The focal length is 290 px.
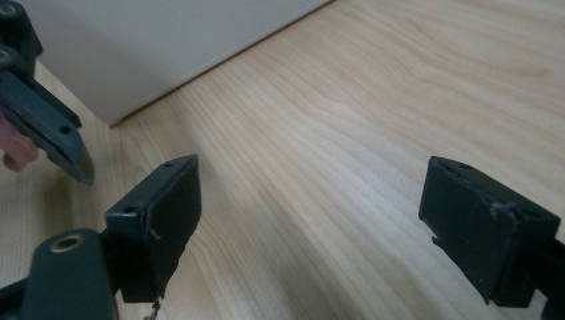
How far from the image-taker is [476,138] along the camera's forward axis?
148 mm

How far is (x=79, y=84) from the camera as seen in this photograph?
0.639ft

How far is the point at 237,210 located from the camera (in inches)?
6.07

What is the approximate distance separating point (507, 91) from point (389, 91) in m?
0.062

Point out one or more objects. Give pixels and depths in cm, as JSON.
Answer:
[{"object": "box wall", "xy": [153, 46], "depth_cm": 20.4}]

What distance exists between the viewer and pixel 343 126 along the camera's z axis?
0.173m

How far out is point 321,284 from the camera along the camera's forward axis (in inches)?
4.84

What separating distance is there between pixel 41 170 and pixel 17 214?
3.4 centimetres

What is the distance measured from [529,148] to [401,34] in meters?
0.119

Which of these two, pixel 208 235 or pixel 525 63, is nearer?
pixel 208 235

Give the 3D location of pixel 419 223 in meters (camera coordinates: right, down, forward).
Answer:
(0.061, 0.028, 0.129)

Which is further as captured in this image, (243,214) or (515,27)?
(515,27)

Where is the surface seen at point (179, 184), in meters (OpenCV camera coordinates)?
(-0.029, 0.007, 0.082)

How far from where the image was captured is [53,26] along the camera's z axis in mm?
171

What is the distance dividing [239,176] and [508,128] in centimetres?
14.4

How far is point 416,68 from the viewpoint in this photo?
188 mm

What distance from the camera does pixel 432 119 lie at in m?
0.161

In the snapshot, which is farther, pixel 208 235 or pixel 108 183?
pixel 108 183
